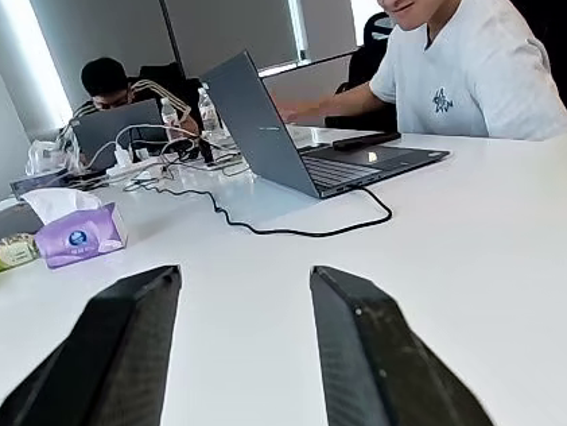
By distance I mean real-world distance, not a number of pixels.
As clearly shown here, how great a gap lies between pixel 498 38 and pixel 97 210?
2.537 feet

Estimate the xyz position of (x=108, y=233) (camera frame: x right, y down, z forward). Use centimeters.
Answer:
(-27.4, 3.2, 62.1)

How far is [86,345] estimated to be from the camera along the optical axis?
2.38 inches

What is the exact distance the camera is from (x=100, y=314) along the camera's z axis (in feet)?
0.222

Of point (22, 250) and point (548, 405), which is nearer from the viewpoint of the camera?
point (548, 405)

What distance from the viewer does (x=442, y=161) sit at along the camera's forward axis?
2.333ft

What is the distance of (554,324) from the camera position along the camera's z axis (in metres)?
0.286

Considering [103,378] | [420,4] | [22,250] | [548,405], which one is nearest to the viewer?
[103,378]

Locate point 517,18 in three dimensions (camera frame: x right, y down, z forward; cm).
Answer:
(43.2, -35.6, 83.1)

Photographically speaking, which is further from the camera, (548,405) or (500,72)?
(500,72)

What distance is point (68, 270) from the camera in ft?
1.944

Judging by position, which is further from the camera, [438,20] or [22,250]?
[438,20]

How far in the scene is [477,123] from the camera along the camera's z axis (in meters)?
0.874

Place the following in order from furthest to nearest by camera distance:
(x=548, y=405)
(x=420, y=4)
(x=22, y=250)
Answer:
(x=420, y=4) > (x=22, y=250) > (x=548, y=405)

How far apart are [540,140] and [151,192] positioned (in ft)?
2.630

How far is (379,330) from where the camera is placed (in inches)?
2.60

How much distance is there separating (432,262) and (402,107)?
76.9cm

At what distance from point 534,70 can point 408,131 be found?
326mm

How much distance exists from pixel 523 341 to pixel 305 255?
24.2cm

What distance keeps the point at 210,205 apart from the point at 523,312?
564mm

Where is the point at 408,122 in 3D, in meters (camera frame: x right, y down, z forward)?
(0.309, -0.222, 1.069)

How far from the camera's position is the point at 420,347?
0.064m

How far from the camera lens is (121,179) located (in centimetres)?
125.9
